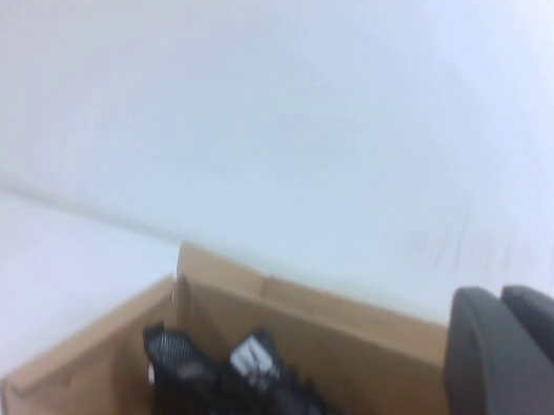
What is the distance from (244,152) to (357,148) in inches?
6.42

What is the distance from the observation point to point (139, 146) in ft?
3.08

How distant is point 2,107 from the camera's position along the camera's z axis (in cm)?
103.5

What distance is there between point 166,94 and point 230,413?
502 millimetres

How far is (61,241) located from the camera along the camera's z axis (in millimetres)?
966

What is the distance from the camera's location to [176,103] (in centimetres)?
87.3

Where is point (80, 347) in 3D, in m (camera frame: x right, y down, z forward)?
(-0.159, 0.113, 0.506)

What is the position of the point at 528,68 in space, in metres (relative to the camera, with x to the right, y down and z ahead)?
(0.254, -0.141, 0.658)

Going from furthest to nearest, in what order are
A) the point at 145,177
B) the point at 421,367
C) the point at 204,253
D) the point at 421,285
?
the point at 145,177 → the point at 421,285 → the point at 204,253 → the point at 421,367

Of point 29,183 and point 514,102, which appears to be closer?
point 514,102

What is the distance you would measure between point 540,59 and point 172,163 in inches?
19.83

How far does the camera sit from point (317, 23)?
0.73 m

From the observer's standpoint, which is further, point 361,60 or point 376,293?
point 376,293

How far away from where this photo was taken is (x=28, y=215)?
41.17 inches

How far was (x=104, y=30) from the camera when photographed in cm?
87.6

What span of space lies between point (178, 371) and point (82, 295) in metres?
0.34

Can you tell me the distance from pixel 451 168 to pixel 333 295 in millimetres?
206

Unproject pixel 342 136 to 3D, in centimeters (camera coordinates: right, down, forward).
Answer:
(8.0, -8.8, 78.0)

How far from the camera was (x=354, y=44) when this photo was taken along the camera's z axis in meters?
0.72

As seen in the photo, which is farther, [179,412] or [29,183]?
[29,183]

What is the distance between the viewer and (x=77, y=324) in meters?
0.75

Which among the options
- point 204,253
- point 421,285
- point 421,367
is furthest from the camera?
point 421,285

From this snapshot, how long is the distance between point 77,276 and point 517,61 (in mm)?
607
